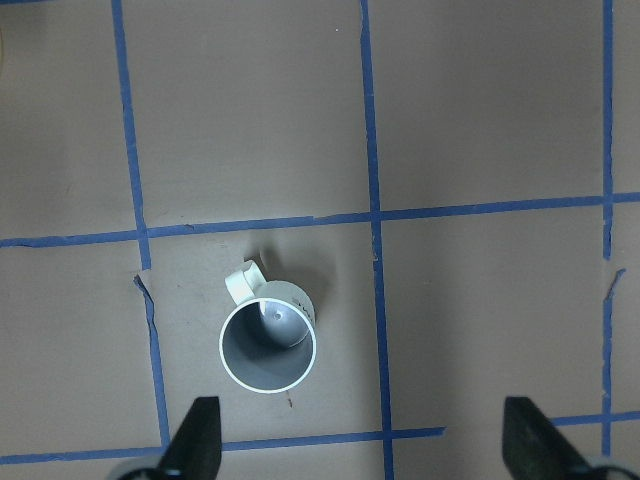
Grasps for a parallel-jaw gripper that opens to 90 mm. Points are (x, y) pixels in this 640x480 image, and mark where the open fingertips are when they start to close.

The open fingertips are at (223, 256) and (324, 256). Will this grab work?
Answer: No

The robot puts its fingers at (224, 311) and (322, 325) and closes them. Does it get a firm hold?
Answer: Yes

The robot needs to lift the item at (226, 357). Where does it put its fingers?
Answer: [[218, 342], [315, 316]]

